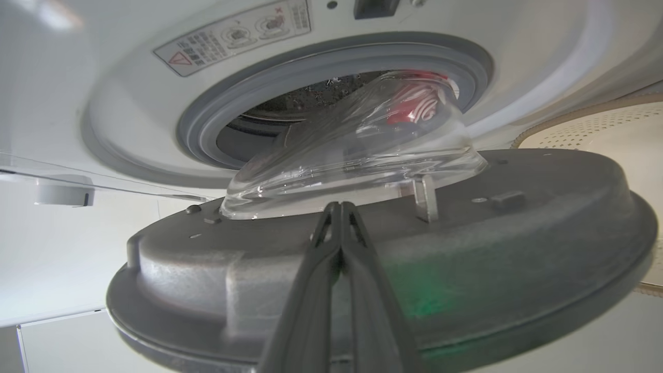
Operator: From the camera, how far is the spot at column 518, row 141? Report lengths in mm.
Robot: I'd estimate 385 millimetres.
Operator: Camera distance of the spot at column 586, row 22? Report lengths in mm.
Robot: I'd say 150 millimetres.
Operator: How far is the spot at column 599, row 38 from me, looking through this camera? Report lengths in mm.
Robot: 162 millimetres or so.
Operator: Estimate how far from the lens the spot at column 592, row 53 is. Report lengths in mm.
Robot: I'd say 180 millimetres.
Operator: I want to know how far the spot at column 599, row 38 is from the spot at column 591, row 30. Report lengths in mm.
Robot: approx 12 millimetres
Operator: At what distance from the camera does the spot at column 591, row 30 appear? Report lengths in mm.
Robot: Roughly 157 millimetres.
